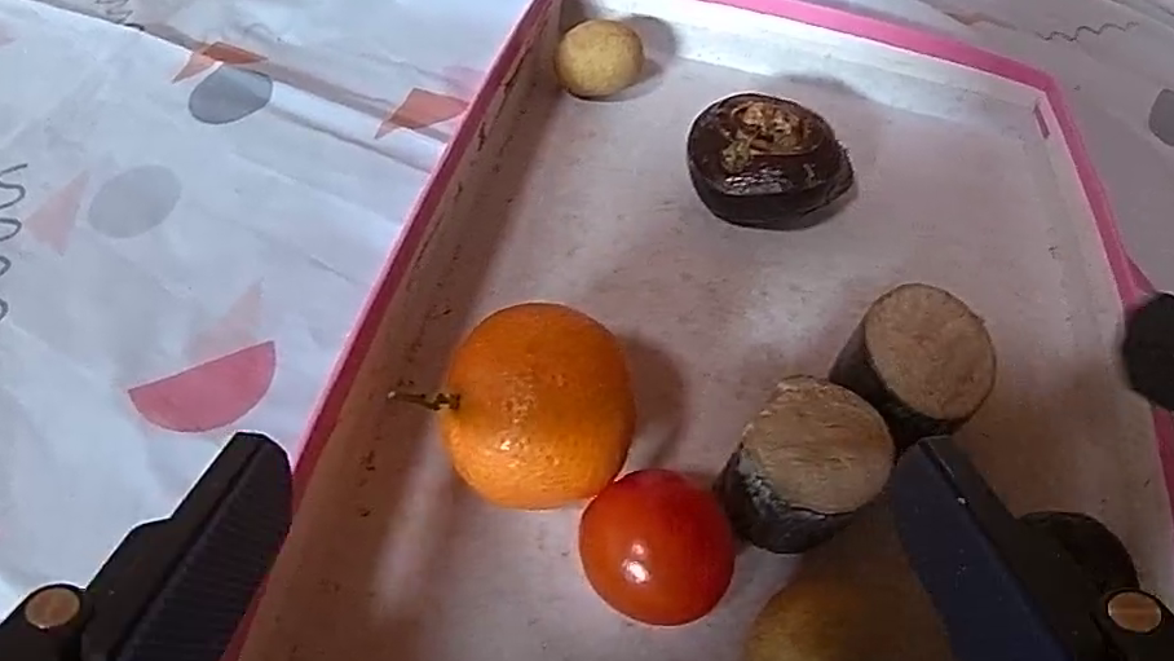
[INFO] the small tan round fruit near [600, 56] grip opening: 2.8 cm
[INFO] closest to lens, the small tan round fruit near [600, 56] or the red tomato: The red tomato
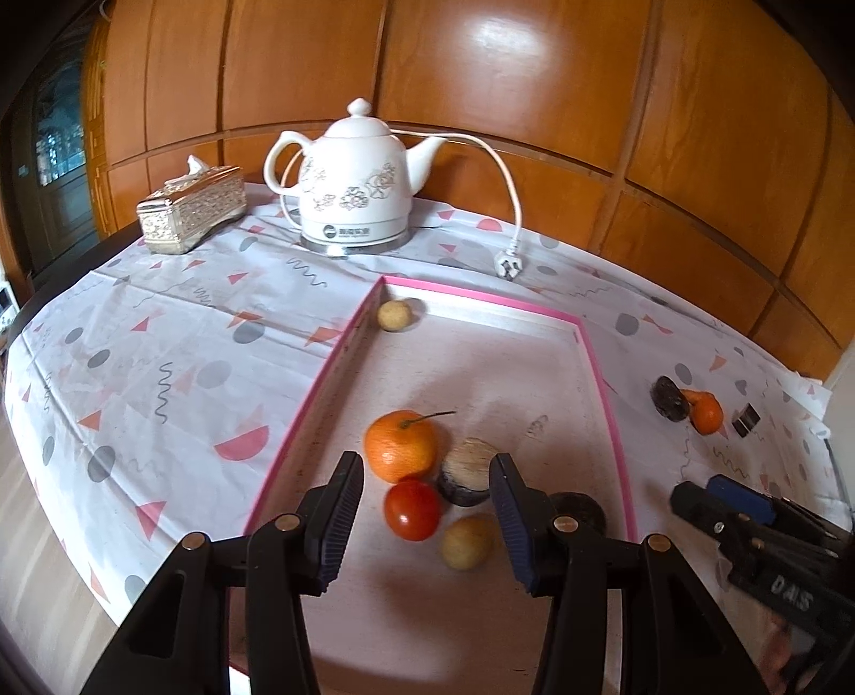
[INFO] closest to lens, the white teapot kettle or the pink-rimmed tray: The pink-rimmed tray
